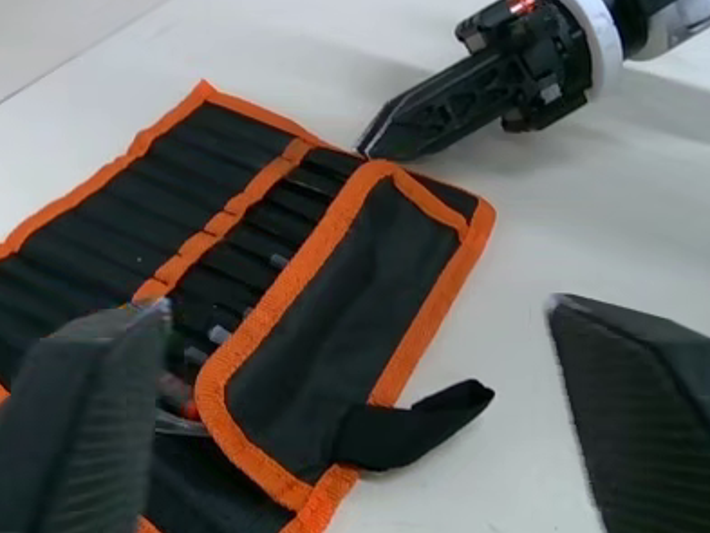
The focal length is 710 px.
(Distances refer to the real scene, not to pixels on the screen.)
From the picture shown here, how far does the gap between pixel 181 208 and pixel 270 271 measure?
0.052 m

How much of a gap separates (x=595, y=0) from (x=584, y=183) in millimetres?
81

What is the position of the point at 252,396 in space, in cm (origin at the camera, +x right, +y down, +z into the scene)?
(-3.4, 4.2, 22.9)

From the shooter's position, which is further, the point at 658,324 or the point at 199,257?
the point at 199,257

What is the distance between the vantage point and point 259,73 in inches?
15.11

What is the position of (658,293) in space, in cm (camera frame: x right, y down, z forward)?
(12.0, 1.1, 29.1)

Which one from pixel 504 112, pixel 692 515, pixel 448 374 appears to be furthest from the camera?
pixel 504 112

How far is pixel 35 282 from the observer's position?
25.9 centimetres

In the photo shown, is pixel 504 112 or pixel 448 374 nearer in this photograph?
pixel 448 374

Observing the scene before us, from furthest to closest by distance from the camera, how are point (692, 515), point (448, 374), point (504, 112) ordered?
point (504, 112), point (448, 374), point (692, 515)

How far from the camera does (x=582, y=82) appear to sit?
12.99 inches

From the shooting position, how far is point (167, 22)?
0.423 metres

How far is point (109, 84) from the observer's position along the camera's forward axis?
36.7 cm

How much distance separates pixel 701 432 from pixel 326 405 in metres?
0.179

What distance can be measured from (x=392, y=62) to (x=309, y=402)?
231 mm

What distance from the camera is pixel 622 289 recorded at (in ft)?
0.950

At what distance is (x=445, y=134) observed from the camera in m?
0.338

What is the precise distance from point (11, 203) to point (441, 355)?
190 mm

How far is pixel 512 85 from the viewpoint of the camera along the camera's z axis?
332 millimetres

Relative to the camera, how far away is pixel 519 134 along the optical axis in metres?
0.360

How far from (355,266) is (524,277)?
0.227ft

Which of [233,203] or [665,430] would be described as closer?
[665,430]

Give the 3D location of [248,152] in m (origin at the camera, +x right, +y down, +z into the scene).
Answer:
(-0.050, -0.053, 0.325)
